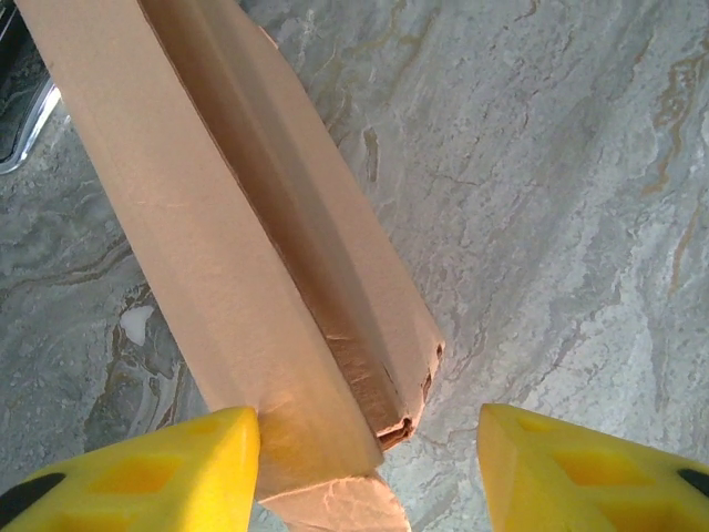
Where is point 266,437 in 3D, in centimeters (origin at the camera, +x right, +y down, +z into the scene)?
(-2.0, 3.6, 9.3)

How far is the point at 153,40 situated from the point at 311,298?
0.232ft

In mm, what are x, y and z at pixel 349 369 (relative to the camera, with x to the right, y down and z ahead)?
(-2, 23, 97)

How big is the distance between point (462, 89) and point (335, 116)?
0.189 feet

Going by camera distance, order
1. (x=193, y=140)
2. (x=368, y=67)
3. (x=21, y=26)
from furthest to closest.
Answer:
(x=21, y=26) → (x=368, y=67) → (x=193, y=140)

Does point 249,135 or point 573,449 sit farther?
point 249,135

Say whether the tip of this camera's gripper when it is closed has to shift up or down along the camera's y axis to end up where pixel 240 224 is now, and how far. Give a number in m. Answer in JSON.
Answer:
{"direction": "up", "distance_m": 0.044}

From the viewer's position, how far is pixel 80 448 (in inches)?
9.22

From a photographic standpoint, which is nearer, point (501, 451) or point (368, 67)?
point (501, 451)

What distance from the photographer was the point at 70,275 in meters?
0.235

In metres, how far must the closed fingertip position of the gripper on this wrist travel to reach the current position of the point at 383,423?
0.004

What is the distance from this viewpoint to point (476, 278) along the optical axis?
0.186 metres

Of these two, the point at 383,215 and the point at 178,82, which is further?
the point at 383,215

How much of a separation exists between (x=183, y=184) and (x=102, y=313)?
16.9 centimetres

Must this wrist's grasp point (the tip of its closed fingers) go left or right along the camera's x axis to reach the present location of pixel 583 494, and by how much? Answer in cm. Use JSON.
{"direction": "right", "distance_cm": 2.8}

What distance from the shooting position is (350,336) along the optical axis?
0.098m

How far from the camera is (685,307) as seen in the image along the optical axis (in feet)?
0.548

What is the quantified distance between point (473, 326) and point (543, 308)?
2.9cm

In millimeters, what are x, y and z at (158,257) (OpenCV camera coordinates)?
(-46, -2, 100)

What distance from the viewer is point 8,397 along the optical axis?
246 millimetres

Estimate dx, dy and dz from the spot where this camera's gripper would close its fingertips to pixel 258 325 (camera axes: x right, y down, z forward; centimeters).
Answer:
(-2.3, -2.2, 0.1)

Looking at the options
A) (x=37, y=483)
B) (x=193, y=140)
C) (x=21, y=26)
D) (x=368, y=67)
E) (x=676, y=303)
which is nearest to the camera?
(x=37, y=483)

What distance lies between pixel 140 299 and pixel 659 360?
0.787 ft

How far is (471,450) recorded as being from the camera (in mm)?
186

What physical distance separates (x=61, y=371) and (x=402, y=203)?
20.7 cm

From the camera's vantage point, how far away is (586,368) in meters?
0.176

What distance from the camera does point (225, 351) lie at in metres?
0.097
